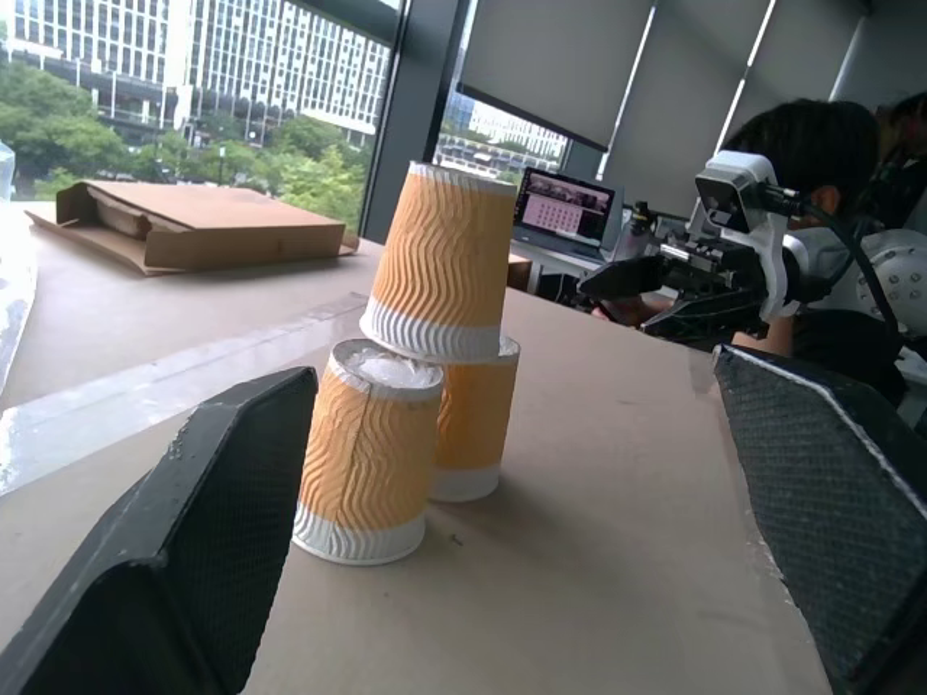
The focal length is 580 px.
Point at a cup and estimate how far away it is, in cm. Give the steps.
Location: (374, 420)
Endpoints: (353, 563), (387, 350)
Apparent size = √((387 − 353)² + (563 − 350)²) = 216 px
Physical size ≈ 9.2 cm
Distance from the camera = focal length × physical size ÷ apparent size = 580 × 9.2 ÷ 216 = 24.7 cm
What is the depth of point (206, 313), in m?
0.448
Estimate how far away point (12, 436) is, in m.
0.260
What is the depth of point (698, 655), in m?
0.242
